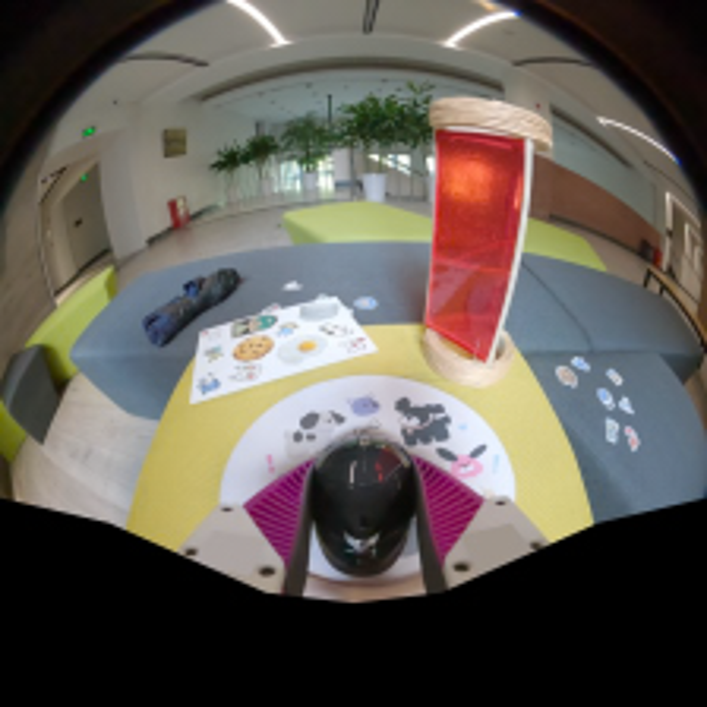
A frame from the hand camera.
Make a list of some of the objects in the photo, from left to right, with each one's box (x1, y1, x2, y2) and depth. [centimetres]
- red fire extinguisher box: [167, 196, 189, 227], 374.8 cm
- white sticker sheet: [189, 297, 376, 404], 31.0 cm
- small sticker: [196, 372, 221, 395], 27.3 cm
- green potted plant: [208, 142, 246, 202], 443.6 cm
- small sticker: [230, 363, 262, 382], 28.1 cm
- green potted plant: [246, 136, 281, 196], 439.4 cm
- green potted plant: [281, 114, 331, 189], 433.2 cm
- small sticker: [341, 338, 366, 354], 31.0 cm
- red translucent lamp: [423, 98, 552, 385], 14.1 cm
- small sticker: [556, 366, 578, 388], 31.4 cm

